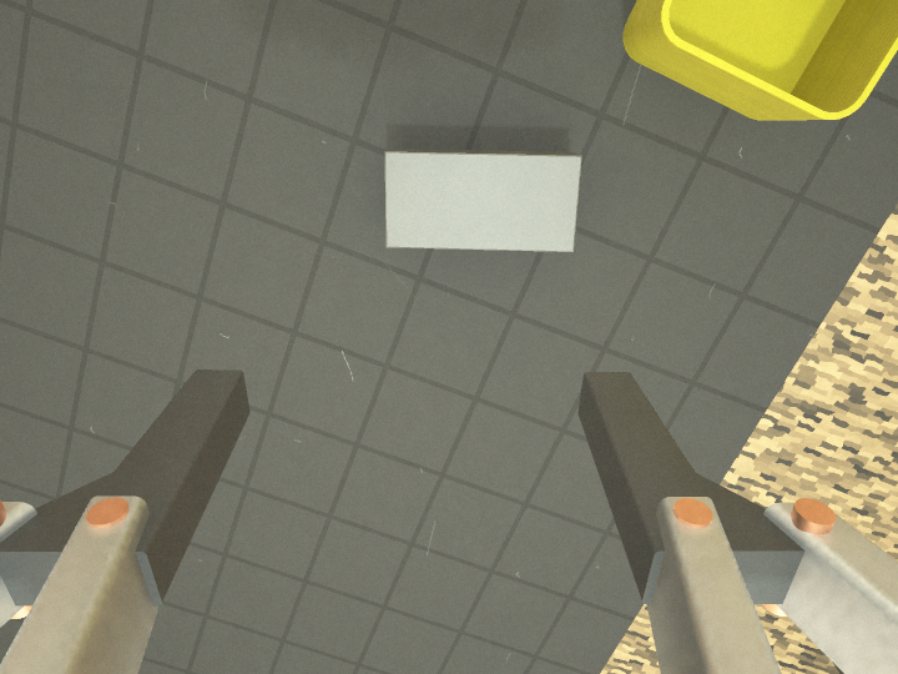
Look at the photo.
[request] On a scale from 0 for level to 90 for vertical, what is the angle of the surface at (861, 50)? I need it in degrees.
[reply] 90
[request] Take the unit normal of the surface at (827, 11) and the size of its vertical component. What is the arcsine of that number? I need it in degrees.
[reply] 90
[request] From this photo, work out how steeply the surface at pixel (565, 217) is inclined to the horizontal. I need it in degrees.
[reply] 0
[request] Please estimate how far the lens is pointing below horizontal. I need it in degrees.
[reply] 70
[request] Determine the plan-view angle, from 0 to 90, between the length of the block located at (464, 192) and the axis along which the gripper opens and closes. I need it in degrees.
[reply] 0
